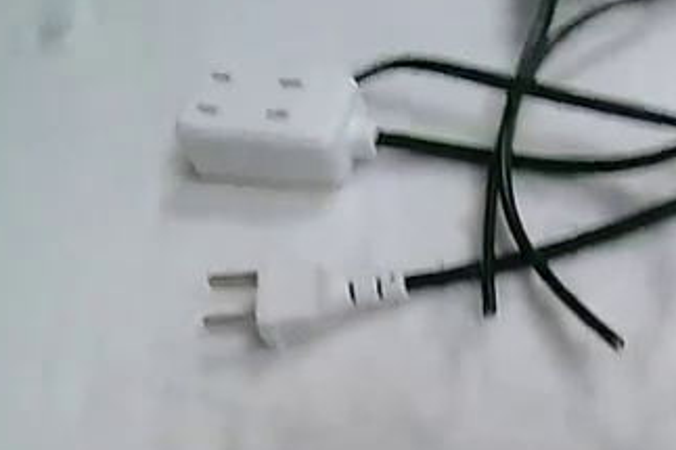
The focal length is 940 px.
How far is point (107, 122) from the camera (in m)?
0.305
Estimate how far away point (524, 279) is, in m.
0.241
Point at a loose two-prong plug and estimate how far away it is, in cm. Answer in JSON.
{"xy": [258, 306], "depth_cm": 23.7}
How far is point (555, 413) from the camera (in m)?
0.220
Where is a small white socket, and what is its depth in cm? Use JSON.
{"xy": [271, 130], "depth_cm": 25.9}
